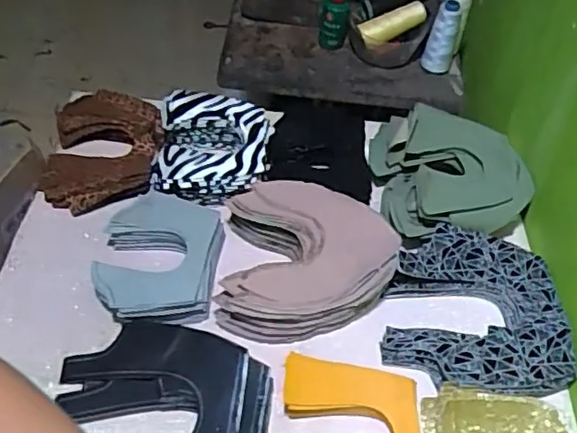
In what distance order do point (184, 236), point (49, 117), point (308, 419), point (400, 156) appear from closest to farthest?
point (308, 419) → point (184, 236) → point (400, 156) → point (49, 117)

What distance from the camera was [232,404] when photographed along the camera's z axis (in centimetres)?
54.9

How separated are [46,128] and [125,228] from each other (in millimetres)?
1266

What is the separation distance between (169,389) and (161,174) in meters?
0.256

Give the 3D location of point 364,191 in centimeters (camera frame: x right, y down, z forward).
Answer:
(9.6, -3.2, 77.2)

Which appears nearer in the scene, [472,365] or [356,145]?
[472,365]

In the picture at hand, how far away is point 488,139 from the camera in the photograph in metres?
0.770

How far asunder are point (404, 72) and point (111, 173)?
501 mm

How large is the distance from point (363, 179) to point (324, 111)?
16.6 cm

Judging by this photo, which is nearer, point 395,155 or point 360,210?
point 360,210

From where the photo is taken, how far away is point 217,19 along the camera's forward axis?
2.206 m

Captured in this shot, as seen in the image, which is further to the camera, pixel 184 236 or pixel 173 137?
pixel 173 137

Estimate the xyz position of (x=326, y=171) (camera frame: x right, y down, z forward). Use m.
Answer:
(0.049, -0.058, 0.785)

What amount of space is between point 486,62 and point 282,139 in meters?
0.417

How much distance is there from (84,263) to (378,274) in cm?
32.3

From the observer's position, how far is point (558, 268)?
674mm

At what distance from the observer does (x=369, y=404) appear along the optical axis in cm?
57.2

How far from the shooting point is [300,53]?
996 millimetres

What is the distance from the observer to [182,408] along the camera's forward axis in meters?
0.566

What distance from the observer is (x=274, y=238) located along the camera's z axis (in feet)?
2.264

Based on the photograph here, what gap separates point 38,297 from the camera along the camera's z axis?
25.52 inches

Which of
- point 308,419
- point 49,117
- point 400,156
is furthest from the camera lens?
point 49,117

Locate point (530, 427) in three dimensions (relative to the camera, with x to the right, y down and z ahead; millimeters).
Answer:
(230, 200, 579)
